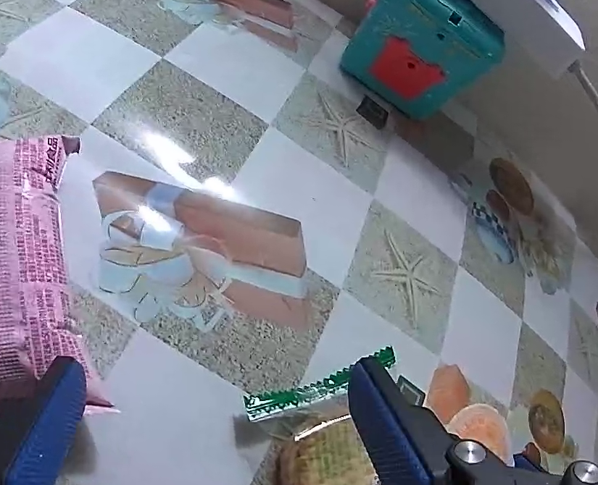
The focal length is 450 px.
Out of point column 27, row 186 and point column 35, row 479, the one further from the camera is point column 27, row 186.
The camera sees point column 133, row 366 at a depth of 142 millimetres.
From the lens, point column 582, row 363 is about 283 millimetres away.
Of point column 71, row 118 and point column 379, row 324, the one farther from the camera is point column 379, row 324.
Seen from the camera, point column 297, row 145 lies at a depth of 221 millimetres.
